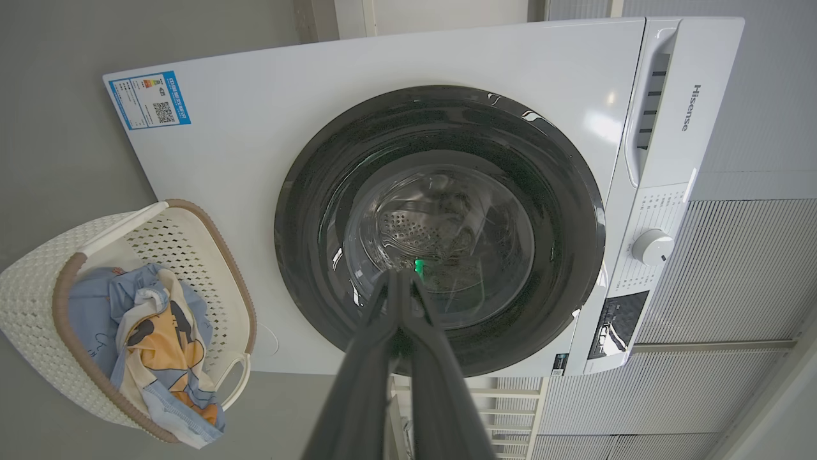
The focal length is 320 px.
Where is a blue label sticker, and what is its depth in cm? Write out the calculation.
Location: (151, 106)
Edges: (145, 74), (153, 126)
Span in the image = √((153 − 145)² + (126 − 74)²) = 53 px
Actual span ≈ 6.6 cm
Depth = focal length × actual span / span in the image = 320 × 6.6 / 53 = 39.8 cm
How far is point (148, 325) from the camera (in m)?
0.390
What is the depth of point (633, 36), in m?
0.335
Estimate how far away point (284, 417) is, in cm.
88.7
